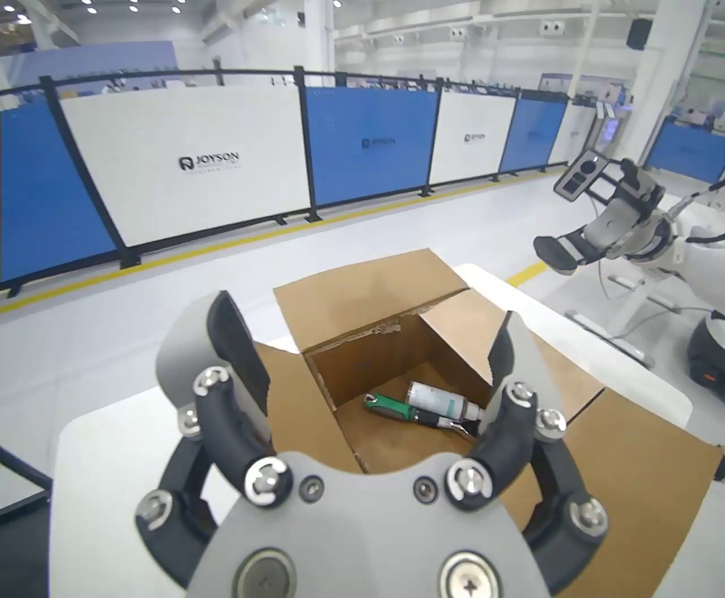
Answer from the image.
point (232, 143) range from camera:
190 cm
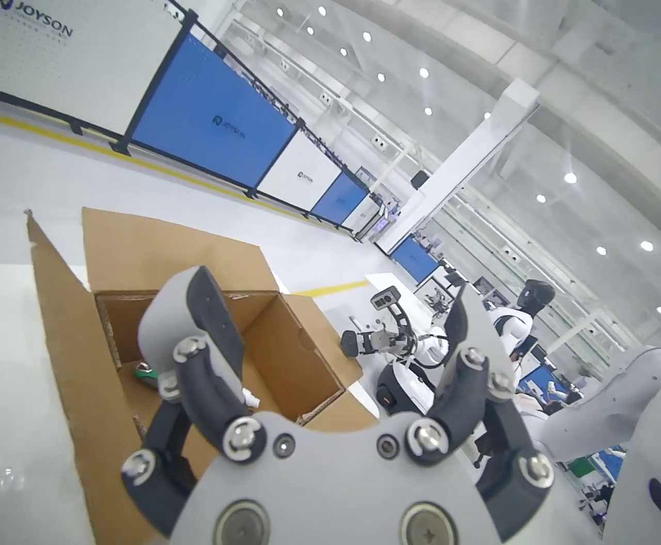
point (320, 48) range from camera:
583 cm
